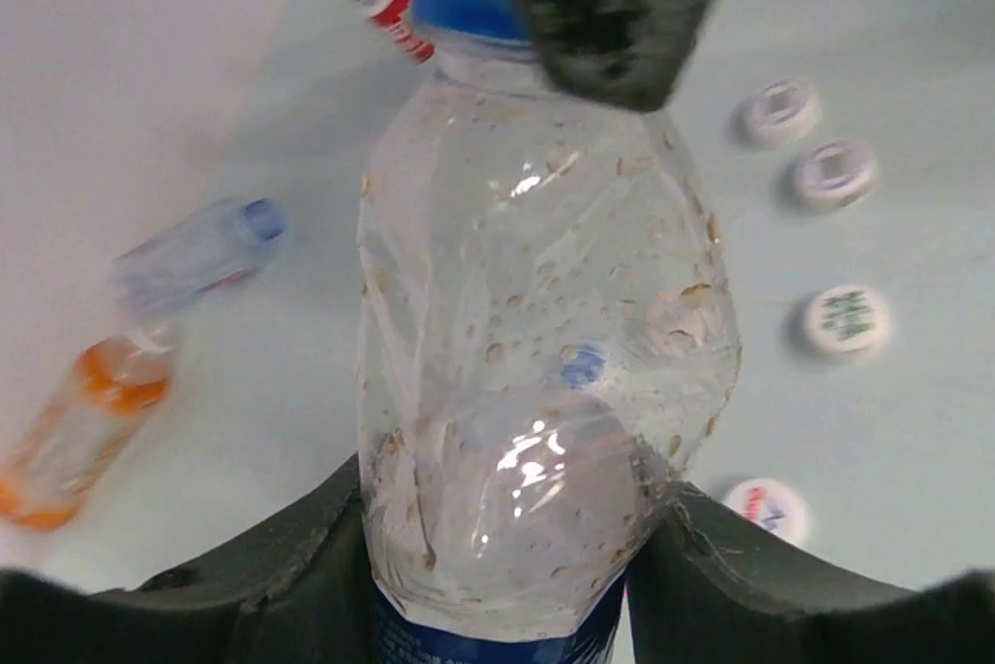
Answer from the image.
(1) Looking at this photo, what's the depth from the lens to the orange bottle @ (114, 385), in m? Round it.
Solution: 0.50 m.
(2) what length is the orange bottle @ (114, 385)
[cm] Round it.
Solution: 21 cm.
